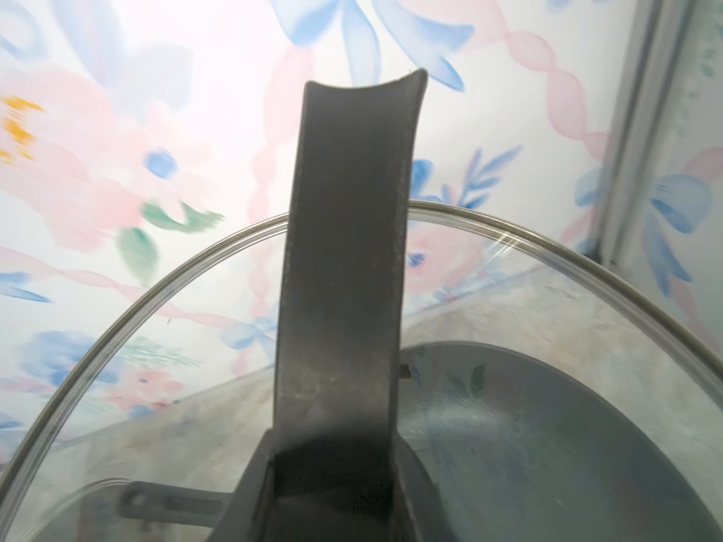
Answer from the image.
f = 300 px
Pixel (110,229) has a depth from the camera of 13.1 in.
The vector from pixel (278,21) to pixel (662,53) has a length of 14.3 in.
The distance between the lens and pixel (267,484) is 2.8 in.
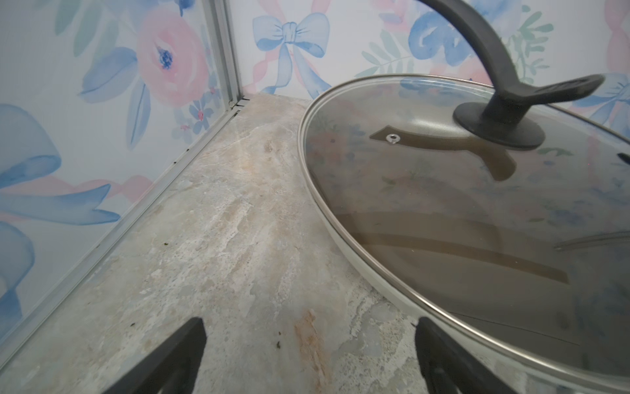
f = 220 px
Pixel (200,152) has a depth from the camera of 12.5 in.
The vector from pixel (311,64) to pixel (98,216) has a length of 15.8 in.
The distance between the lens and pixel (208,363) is 6.2 in.
